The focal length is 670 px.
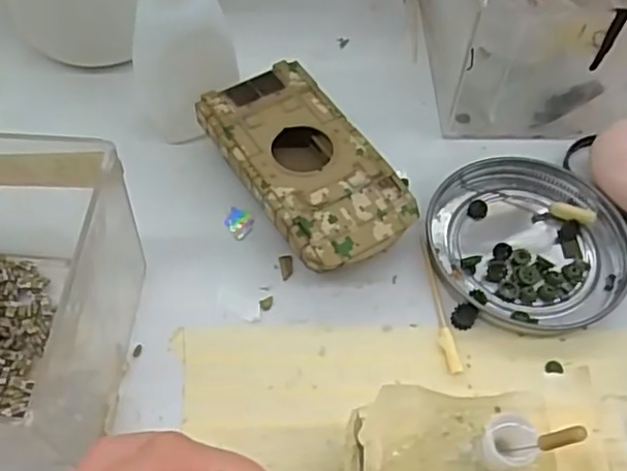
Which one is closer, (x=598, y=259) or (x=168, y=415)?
(x=168, y=415)

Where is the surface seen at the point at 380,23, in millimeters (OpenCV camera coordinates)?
(34, -109, 343)

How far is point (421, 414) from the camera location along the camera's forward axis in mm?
196

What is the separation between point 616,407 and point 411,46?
7.98 inches

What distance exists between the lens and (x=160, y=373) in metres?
0.24

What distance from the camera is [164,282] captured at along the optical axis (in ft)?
0.84

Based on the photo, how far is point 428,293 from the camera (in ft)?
0.84

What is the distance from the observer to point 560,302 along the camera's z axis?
0.26 meters

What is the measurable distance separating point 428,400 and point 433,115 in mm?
158

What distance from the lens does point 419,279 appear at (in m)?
0.26

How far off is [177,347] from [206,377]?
1.6 cm

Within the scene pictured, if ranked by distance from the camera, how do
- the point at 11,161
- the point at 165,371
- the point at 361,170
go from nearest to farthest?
the point at 11,161 < the point at 165,371 < the point at 361,170

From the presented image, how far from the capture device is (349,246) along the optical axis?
0.24m

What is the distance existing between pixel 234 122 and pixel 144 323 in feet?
0.29

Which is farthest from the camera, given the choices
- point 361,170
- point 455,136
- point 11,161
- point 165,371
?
point 455,136

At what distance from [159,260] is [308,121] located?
3.25 inches

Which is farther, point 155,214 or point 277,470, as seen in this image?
point 155,214

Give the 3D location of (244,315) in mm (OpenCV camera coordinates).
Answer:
(-26, 30, 249)

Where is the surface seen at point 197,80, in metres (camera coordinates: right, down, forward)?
(-0.048, -0.065, 0.276)

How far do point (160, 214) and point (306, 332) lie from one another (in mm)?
81

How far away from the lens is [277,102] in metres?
0.28

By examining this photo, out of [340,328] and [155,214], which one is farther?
[155,214]

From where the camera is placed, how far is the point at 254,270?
26.2 centimetres
